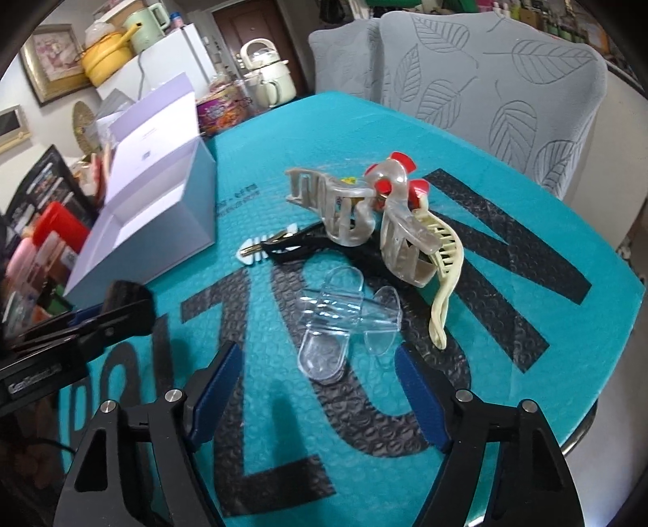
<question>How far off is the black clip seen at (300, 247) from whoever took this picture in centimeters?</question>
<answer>18.6</answer>
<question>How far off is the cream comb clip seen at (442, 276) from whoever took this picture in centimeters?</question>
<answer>12.8</answer>
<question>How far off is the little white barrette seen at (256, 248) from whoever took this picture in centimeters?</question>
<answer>19.9</answer>
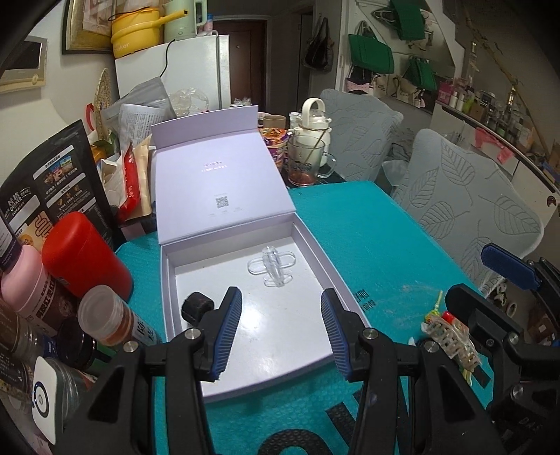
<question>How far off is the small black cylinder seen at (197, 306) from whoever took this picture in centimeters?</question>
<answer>24.1</answer>
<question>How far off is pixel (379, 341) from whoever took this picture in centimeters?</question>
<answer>6.9</answer>
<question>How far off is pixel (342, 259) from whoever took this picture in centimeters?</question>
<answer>35.1</answer>
